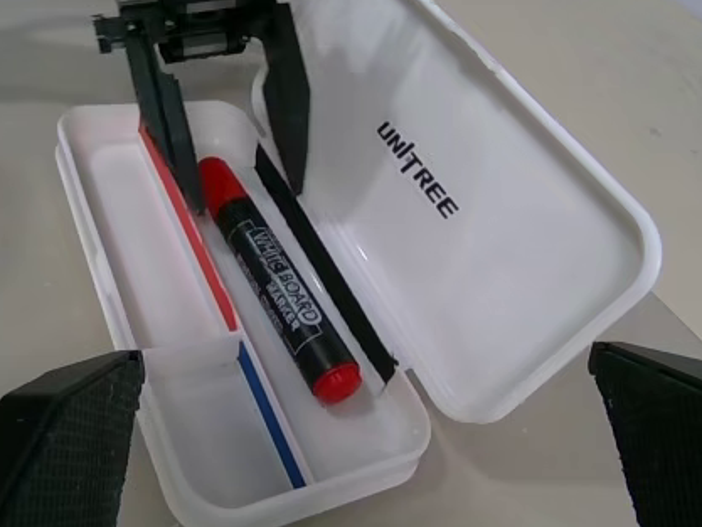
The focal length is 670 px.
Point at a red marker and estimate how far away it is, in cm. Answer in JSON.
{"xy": [305, 330], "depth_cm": 23.9}
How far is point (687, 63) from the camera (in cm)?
52.8
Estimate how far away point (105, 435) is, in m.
0.086
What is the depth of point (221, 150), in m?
0.311
